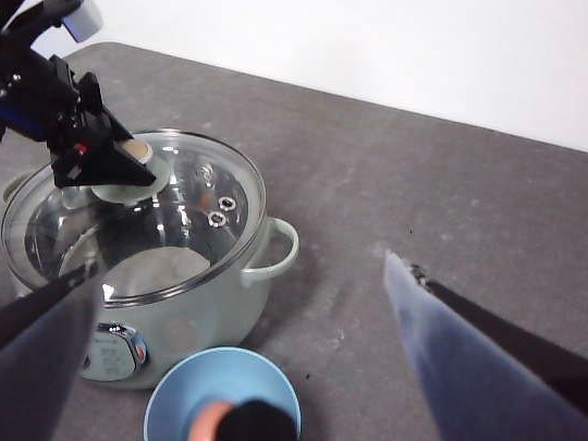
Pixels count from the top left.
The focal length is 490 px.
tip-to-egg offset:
left 3.6 centimetres, then down 26.5 centimetres, then forward 19.0 centimetres
